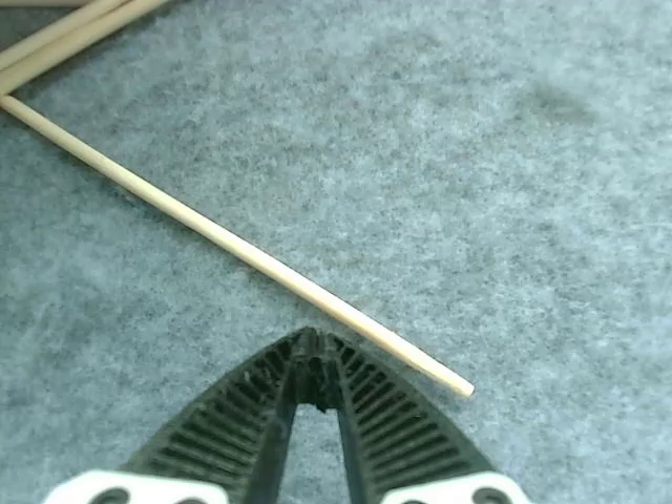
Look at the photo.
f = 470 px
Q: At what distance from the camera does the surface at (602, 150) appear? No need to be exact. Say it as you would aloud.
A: Sixteen centimetres.
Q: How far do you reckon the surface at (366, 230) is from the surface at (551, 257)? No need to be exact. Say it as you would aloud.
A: Six centimetres.
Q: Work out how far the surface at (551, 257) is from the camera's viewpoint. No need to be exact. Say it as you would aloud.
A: Fifteen centimetres.
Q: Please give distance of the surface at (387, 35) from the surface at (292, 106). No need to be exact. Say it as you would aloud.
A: Five centimetres.
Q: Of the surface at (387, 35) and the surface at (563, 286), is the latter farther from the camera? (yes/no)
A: No.
